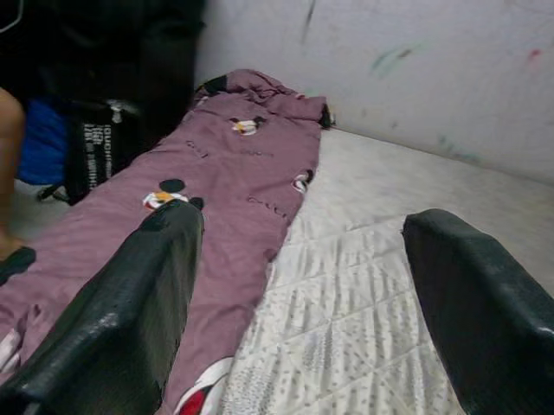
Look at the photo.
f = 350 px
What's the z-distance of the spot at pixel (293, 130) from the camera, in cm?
115.3 cm.

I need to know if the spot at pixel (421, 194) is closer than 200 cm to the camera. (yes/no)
Yes.

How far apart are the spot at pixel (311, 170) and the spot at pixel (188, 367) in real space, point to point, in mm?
644 mm.

